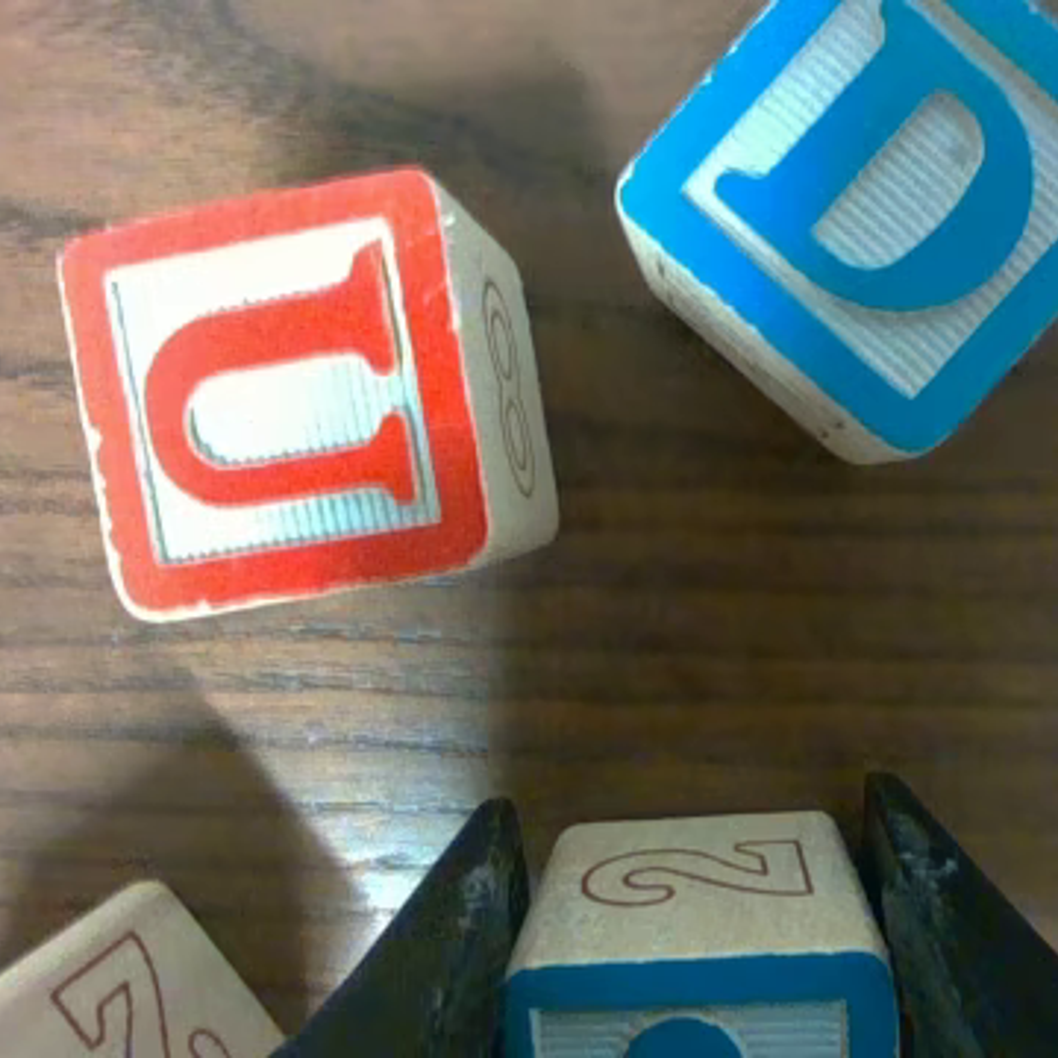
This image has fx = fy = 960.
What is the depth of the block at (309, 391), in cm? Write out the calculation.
Real span ~ 3.0 cm
Endpoints: (274, 191), (344, 588)
Apparent span = sqrt((344 - 274)**2 + (588 - 191)**2) = 403 px
Distance = focal length * real span / apparent span = 960 * 3.0 / 403 = 7.1 cm
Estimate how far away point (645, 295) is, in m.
0.10
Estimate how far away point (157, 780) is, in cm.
10.4
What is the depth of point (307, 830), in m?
0.10
